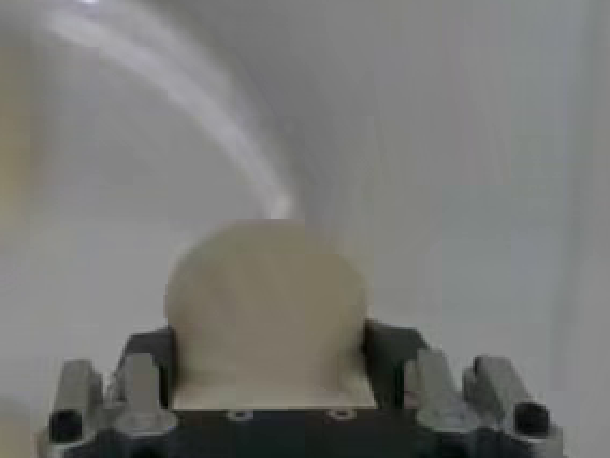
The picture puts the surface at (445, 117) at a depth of 0.392 metres.
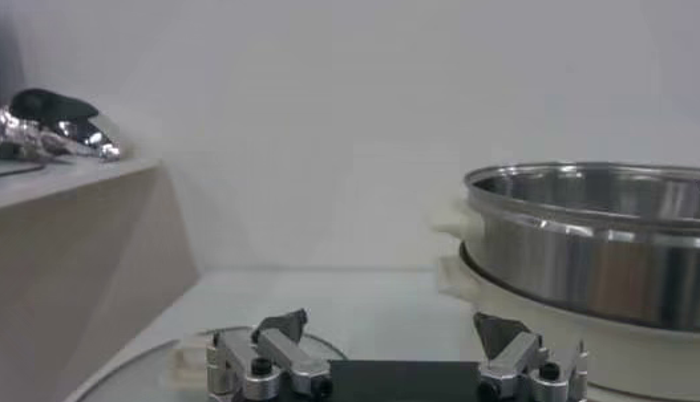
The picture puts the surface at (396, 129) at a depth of 0.734 metres.
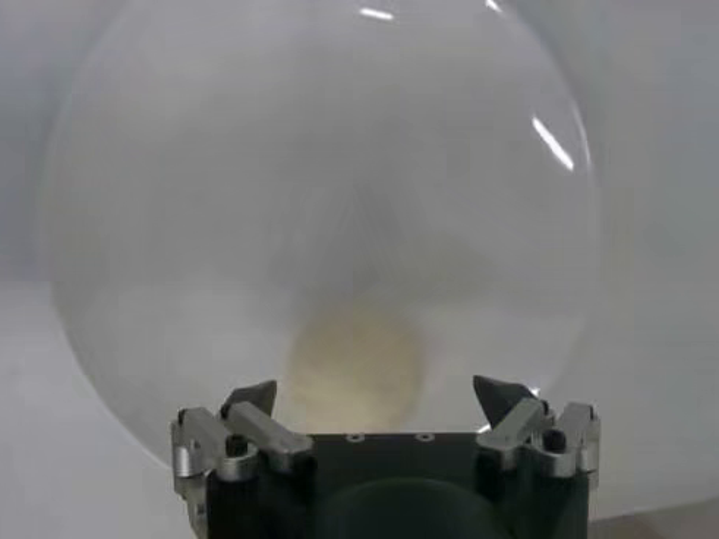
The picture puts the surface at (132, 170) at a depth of 0.251 metres.
